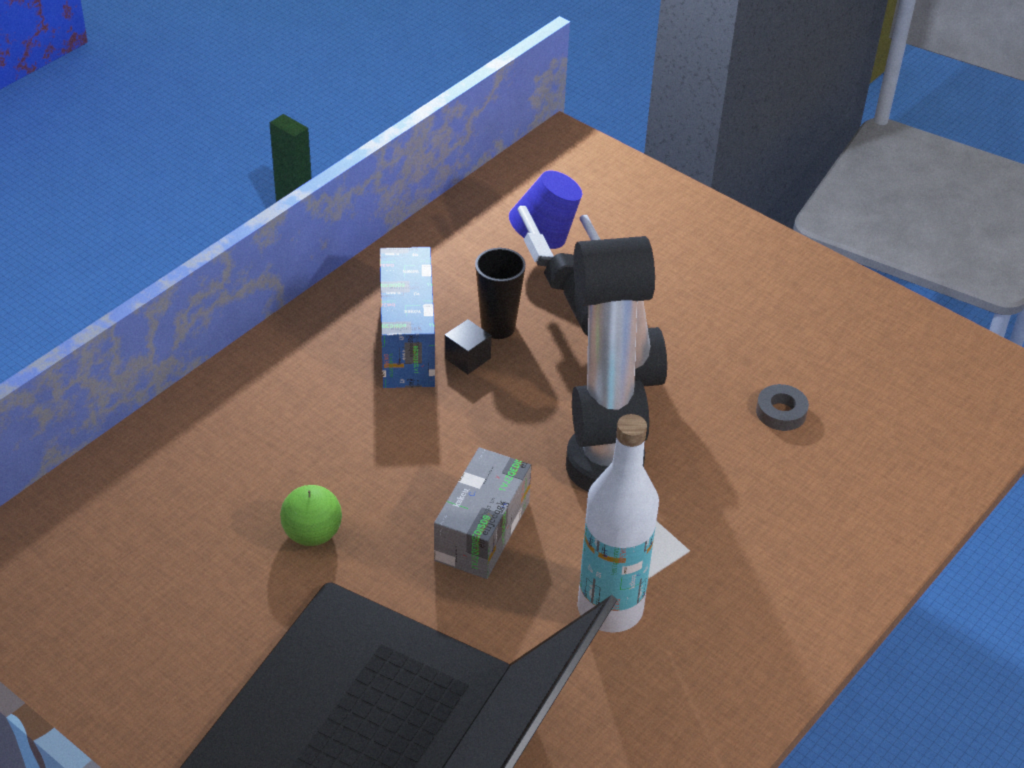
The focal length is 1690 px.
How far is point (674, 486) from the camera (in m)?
2.072
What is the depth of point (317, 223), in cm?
225.0
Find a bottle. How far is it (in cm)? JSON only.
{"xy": [620, 531], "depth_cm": 178.8}
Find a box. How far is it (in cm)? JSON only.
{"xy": [482, 513], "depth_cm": 194.0}
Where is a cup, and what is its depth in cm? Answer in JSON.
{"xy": [499, 290], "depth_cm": 217.4}
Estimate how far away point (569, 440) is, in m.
2.077
